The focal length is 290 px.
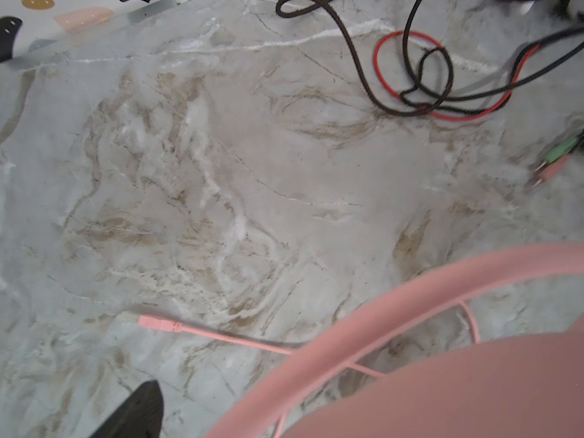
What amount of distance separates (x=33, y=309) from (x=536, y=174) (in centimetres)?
47.8

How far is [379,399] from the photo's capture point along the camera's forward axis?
7.5 cm

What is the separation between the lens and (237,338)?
0.788 ft

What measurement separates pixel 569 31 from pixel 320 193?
31.2cm

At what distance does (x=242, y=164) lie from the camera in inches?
11.05

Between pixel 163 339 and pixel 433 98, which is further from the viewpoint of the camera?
pixel 433 98

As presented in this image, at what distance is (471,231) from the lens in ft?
0.923

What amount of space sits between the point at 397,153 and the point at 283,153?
11.1 cm

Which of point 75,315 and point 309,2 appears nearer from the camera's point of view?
point 75,315

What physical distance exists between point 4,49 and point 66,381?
0.327m

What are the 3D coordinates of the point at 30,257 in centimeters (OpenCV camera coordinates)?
(-23.6, 3.2, 24.8)

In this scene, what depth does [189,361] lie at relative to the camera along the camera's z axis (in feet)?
0.783

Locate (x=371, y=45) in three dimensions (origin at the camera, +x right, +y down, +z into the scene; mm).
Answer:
(82, -169, 320)

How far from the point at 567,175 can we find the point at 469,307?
160mm

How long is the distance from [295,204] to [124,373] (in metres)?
0.201

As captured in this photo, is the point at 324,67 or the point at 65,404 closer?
the point at 65,404

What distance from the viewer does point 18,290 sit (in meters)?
0.240

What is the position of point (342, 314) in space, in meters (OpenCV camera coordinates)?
(0.044, 0.079, 0.256)

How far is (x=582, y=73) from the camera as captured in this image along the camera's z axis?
12.89 inches

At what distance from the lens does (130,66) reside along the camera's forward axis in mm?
296

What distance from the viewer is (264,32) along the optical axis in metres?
0.315
